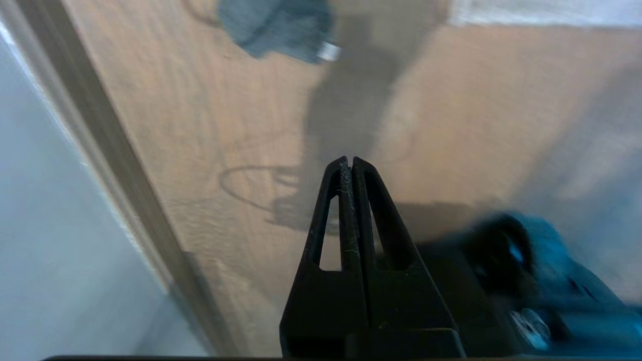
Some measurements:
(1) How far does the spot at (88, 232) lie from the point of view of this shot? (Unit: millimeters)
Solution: Roughly 405 millimeters.
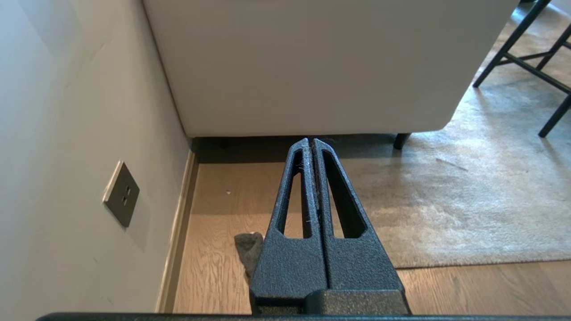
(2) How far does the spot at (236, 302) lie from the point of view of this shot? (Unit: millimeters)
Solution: Roughly 737 millimeters.
